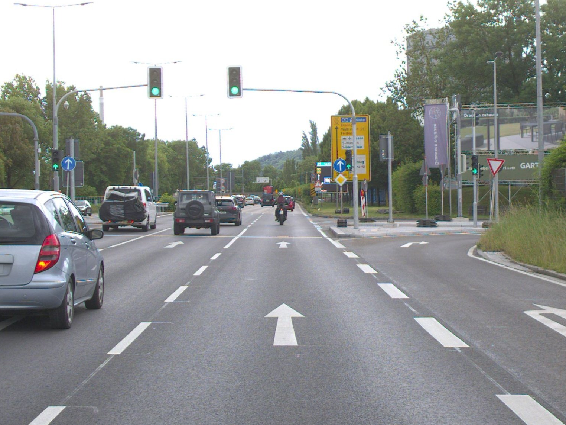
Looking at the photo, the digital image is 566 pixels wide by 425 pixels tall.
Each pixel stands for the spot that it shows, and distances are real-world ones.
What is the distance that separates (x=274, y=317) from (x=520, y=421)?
761 centimetres

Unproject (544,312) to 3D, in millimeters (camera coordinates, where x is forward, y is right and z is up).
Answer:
(16759, 3450, -1313)

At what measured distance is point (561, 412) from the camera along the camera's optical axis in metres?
8.99

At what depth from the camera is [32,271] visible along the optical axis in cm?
1328

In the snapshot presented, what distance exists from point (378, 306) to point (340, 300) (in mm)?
1209

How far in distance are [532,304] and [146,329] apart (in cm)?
638

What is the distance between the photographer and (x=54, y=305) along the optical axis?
13269 millimetres

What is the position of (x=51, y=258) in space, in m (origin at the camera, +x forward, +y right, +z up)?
(13.34, -2.42, -0.48)

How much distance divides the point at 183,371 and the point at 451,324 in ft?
16.0

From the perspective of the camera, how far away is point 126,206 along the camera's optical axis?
50.1 meters

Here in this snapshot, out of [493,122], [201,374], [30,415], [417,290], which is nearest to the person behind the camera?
[30,415]

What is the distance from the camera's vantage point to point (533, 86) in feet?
256

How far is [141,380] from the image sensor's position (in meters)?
10.6

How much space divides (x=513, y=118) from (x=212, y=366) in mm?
68685

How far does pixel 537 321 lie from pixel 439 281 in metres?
7.03

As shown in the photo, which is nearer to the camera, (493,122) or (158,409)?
(158,409)

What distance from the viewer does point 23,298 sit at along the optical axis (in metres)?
13.2

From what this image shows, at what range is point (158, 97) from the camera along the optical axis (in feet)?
170

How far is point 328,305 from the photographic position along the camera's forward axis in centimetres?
1797

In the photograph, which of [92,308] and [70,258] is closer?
[70,258]

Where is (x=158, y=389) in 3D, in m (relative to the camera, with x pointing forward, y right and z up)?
(10.19, -1.00, -1.41)

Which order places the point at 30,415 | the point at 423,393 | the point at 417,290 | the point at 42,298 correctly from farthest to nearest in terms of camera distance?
the point at 417,290 > the point at 42,298 > the point at 423,393 > the point at 30,415

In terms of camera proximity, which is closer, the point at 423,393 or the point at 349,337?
the point at 423,393
